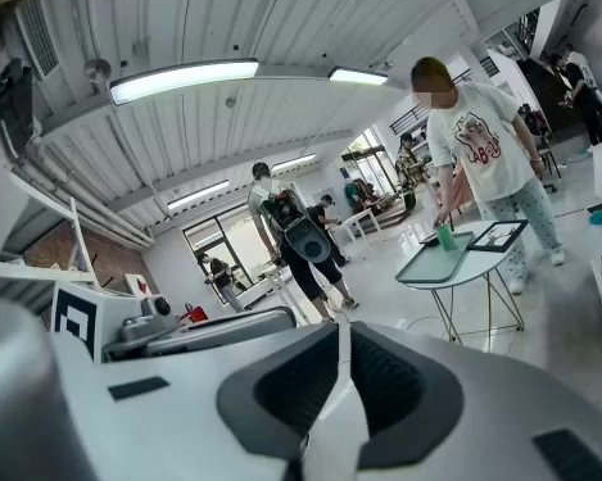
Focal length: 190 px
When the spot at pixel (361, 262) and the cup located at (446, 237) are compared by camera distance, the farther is the spot at pixel (361, 262).
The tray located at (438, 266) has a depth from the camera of 0.6 m.
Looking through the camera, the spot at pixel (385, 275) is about 2.3 m away.
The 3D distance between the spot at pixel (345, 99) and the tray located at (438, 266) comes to 3.7 m.
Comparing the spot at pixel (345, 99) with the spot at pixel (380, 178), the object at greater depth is the spot at pixel (380, 178).
